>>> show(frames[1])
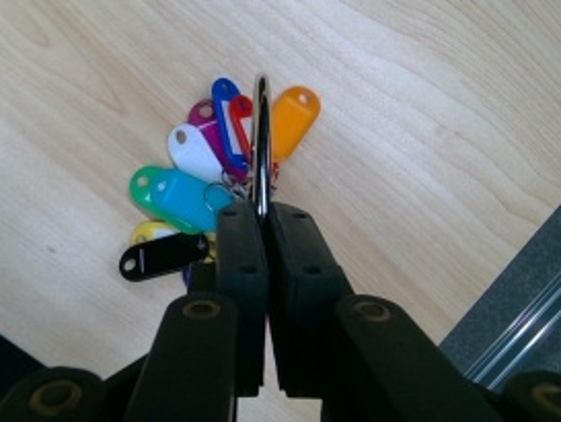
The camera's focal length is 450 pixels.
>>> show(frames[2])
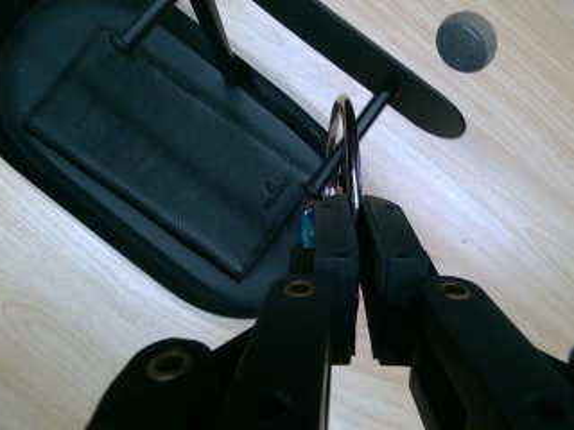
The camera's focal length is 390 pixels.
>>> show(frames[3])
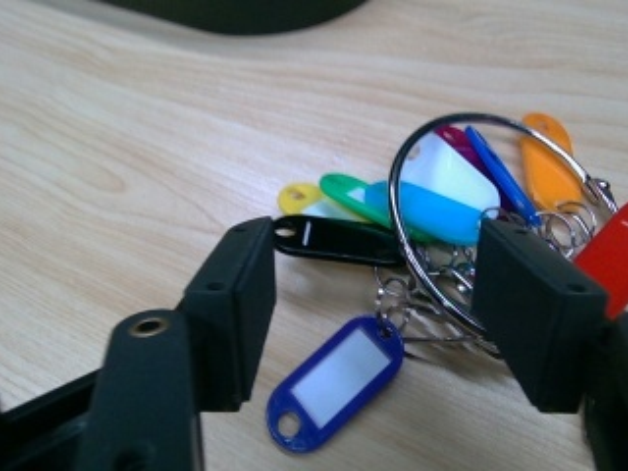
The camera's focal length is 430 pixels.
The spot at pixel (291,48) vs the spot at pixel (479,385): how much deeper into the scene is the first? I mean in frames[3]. 82 millimeters
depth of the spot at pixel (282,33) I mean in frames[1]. 238 millimeters
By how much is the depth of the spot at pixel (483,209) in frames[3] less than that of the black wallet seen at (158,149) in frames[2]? 149 millimeters
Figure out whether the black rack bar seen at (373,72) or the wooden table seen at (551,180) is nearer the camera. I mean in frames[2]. the black rack bar
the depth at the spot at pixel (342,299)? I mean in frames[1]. 78 millimeters
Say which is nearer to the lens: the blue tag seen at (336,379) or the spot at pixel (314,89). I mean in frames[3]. the blue tag seen at (336,379)
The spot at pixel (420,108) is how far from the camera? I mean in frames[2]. 116 millimeters
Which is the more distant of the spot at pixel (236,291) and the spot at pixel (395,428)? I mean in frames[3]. the spot at pixel (395,428)
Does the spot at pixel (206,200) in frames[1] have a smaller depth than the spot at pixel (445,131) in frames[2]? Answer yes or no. no
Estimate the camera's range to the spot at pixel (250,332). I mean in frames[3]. 80 millimeters
